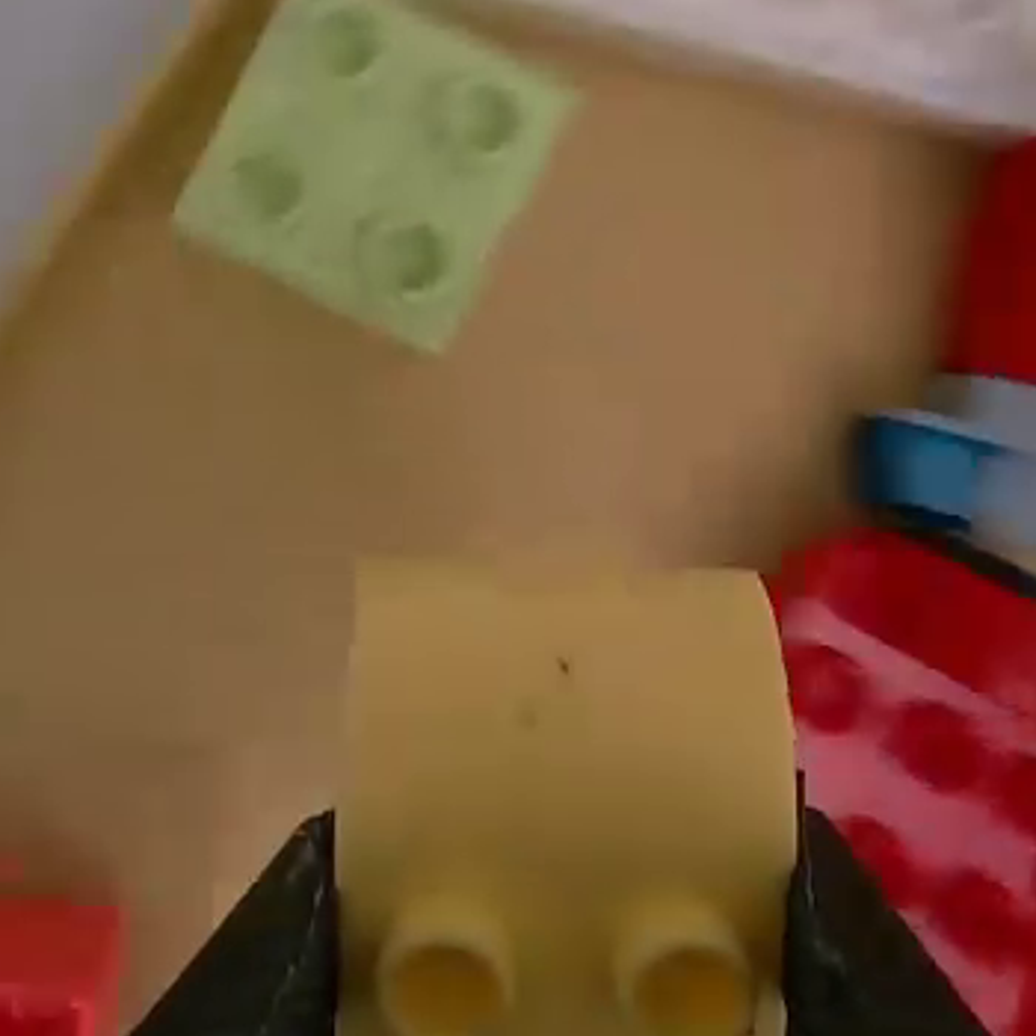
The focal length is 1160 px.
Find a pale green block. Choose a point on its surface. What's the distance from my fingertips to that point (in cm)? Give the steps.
Where the fingertips would meet: at (528, 886), depth: about 9.5 cm
Pale green block: at (368, 167), depth: about 11.9 cm
Forward = object depth - fingertip depth = 11.9 - 9.5 = 2.4 cm
Right of the fingertips: about -1.6 cm
Down from the fingertips: about -6.5 cm
Distance = sqrt(forward^2 + right^2 + down^2) = sqrt(2.4^2 + (-1.6)^2 + (-6.5)^2) = 7.1 cm
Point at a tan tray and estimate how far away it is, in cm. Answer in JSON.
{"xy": [66, 646], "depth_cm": 13.8}
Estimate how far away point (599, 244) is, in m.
0.142
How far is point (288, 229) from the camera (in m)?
0.118
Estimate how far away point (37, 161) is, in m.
0.132
